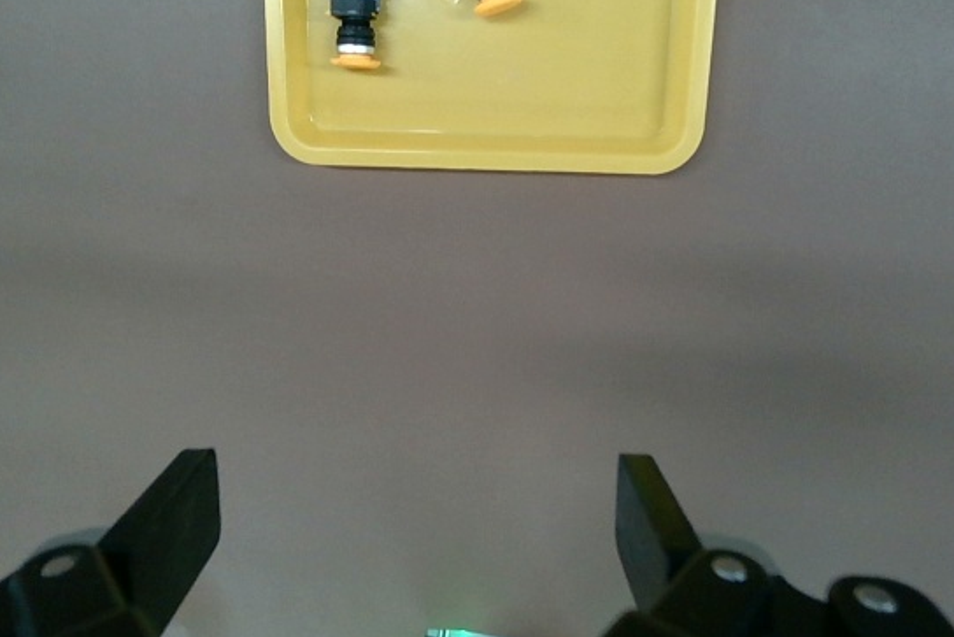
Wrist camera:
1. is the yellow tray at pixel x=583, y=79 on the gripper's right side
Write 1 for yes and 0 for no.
1
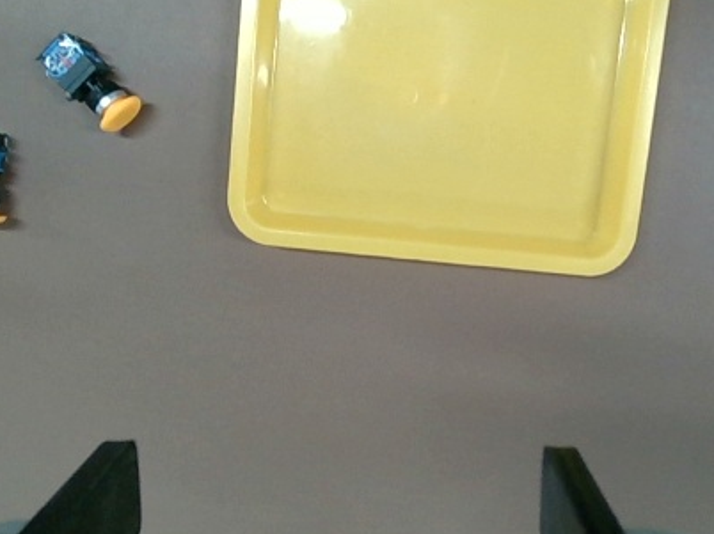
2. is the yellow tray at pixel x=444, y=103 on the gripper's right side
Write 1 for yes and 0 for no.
1
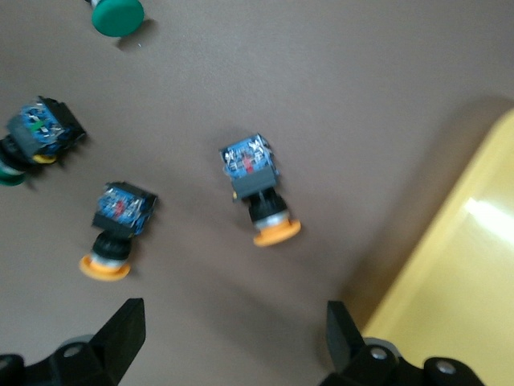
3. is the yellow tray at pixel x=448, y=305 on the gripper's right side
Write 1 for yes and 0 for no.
1
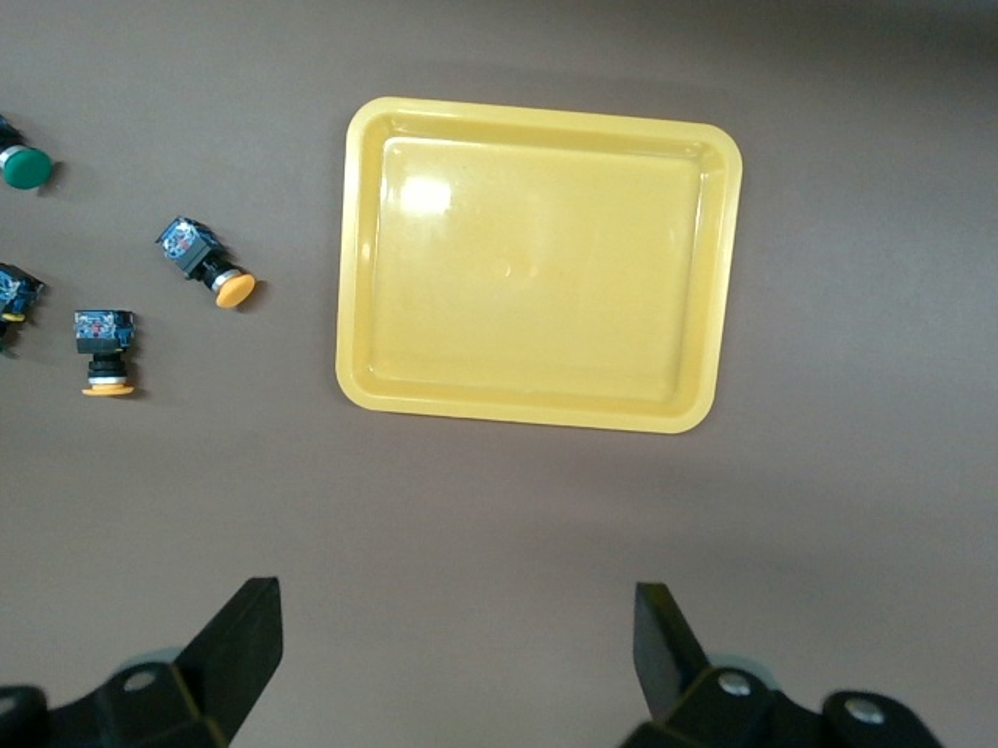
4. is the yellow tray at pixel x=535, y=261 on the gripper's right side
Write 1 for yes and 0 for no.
1
